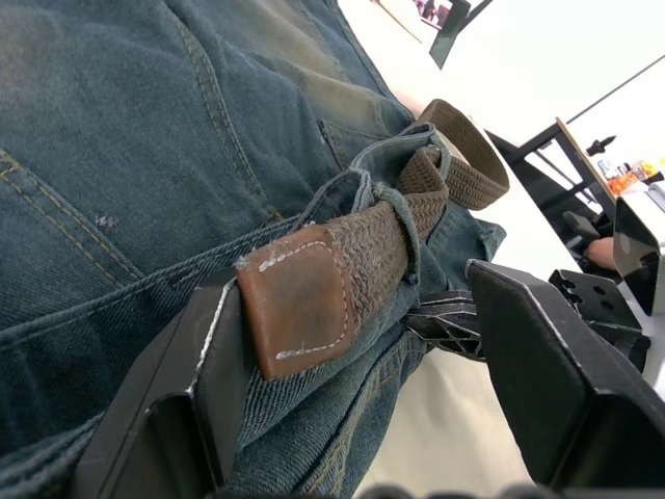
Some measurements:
Point (403, 317) is at a depth of 209 millimeters.
From where the picture was taken, point (164, 164) is about 162 millimeters away.
Of point (263, 103) and point (233, 155), the one sitting further away is point (263, 103).
In the comparison between point (573, 379) and point (19, 52), the closer to the camera is point (573, 379).
Between point (403, 317) and point (263, 103), the distance is 138 millimeters.
Along the camera's viewing axis, point (194, 211) is 158 millimeters out.
